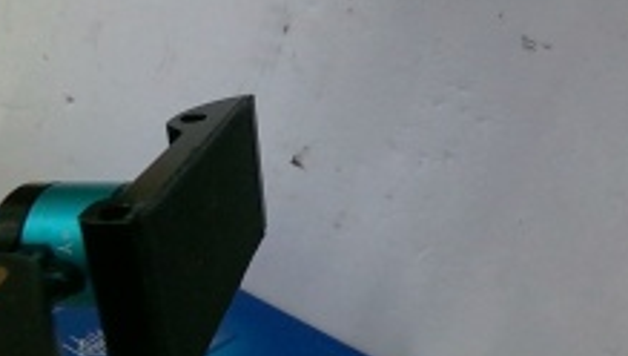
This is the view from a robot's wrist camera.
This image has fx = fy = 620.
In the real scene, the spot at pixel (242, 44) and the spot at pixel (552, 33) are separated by 176 mm, point to point.
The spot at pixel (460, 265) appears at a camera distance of 333 mm.
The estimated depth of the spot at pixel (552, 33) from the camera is 305 mm.
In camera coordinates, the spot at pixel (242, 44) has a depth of 370 mm.
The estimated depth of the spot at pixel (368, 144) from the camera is 346 mm.
